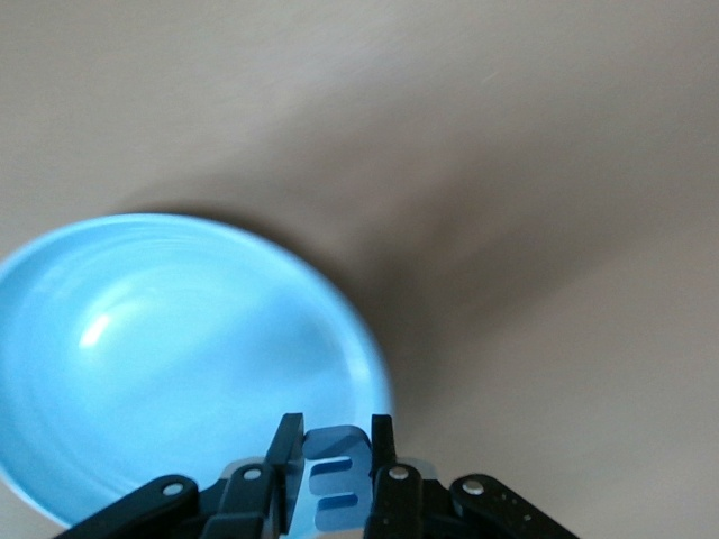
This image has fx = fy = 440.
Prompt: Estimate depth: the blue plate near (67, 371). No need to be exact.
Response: around 21 cm

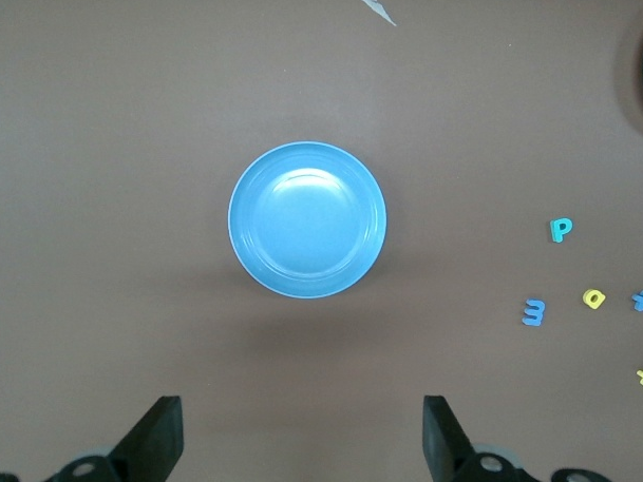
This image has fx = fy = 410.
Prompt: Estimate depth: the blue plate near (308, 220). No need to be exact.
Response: around 53 cm

